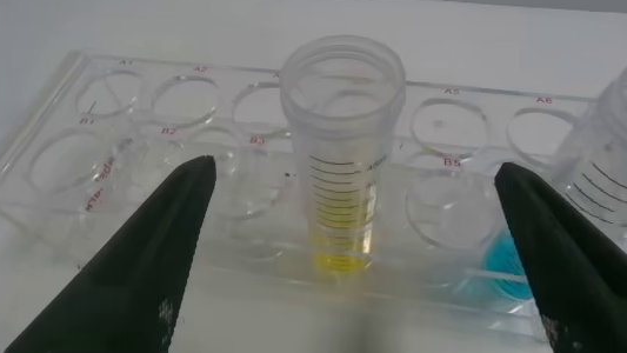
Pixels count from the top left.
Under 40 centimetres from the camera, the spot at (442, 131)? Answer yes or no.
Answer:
yes
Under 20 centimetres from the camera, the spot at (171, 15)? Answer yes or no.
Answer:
no
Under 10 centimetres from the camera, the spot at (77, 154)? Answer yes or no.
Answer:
no
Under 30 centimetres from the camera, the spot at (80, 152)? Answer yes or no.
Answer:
yes
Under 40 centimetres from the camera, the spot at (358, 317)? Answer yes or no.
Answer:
yes
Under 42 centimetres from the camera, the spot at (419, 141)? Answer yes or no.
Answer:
yes
